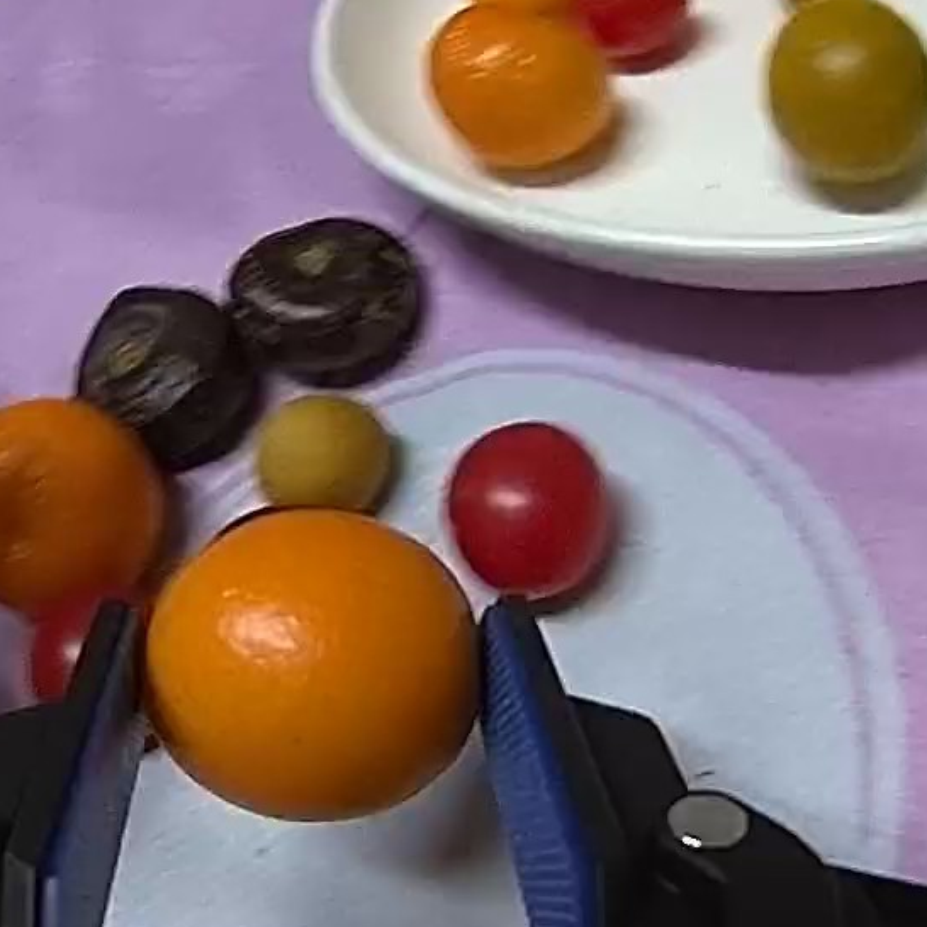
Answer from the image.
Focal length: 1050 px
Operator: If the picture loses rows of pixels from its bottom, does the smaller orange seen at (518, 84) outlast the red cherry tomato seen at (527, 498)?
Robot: yes
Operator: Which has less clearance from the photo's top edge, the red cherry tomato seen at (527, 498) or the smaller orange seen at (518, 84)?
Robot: the smaller orange
